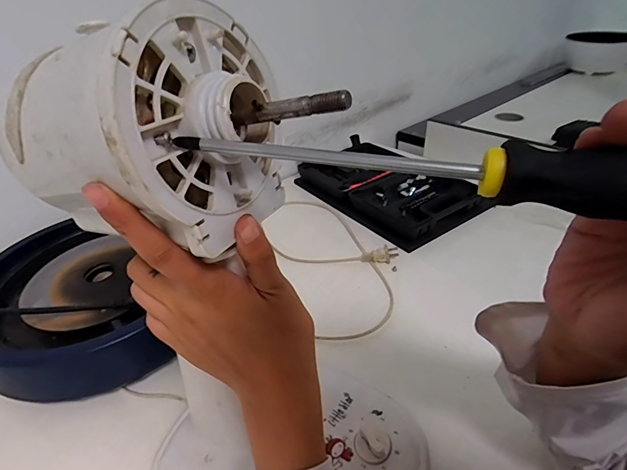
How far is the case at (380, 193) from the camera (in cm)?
78.8
